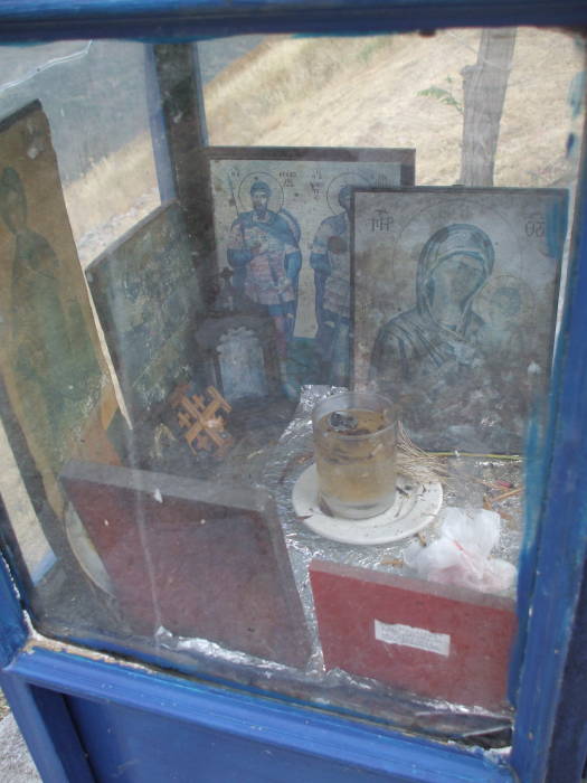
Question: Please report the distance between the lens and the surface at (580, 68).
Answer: About 25.1 inches.

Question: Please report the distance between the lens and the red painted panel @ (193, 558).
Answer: About 34.7 inches.

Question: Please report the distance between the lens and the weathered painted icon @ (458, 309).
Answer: About 38.3 inches.

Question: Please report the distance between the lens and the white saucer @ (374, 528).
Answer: About 38.9 inches.

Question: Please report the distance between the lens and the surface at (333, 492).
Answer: About 40.3 inches.

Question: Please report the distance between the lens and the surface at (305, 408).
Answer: About 42.0 inches.

